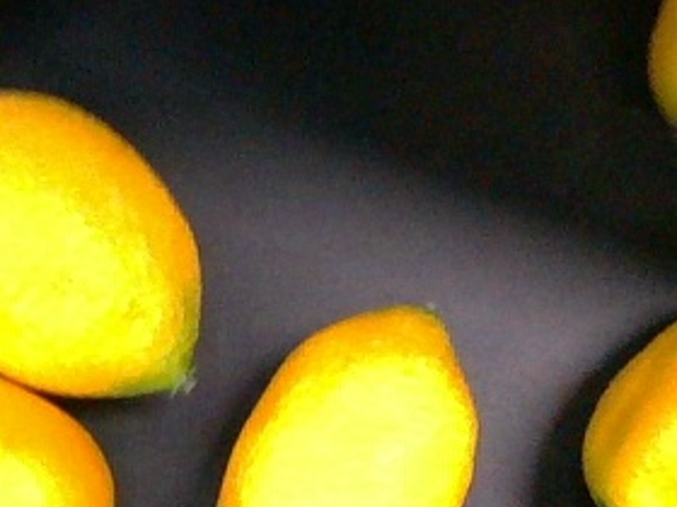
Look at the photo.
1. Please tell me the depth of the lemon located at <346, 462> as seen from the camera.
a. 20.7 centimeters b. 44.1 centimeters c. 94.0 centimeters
a.
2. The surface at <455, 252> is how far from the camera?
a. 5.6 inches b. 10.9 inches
b.
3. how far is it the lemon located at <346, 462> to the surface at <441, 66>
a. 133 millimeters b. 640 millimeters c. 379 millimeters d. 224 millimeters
a.
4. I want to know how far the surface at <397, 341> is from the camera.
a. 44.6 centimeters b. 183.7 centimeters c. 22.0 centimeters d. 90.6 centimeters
c.
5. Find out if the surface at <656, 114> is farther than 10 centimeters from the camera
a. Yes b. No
a.
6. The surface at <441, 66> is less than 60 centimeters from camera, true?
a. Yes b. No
a.
